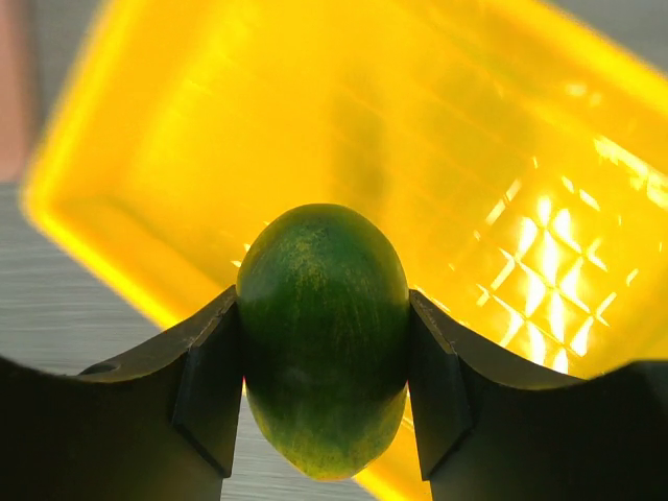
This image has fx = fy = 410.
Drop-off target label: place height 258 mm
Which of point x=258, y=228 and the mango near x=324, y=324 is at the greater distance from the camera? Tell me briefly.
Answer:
That would be point x=258, y=228.
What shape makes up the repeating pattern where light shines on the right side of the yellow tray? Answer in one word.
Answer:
Diamonds
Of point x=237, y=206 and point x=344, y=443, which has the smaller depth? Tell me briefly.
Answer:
Point x=344, y=443, I think.
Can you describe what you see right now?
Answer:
My dark gripper jaws are holding a green, oval, mango-like fruit above a bright yellow plastic tray on a grey surface.
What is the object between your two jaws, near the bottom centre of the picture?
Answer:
A green, mango-like fruit
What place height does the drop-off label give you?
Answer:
258 mm
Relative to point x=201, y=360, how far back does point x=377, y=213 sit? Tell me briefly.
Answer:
Point x=377, y=213 is farther by 183 millimetres.
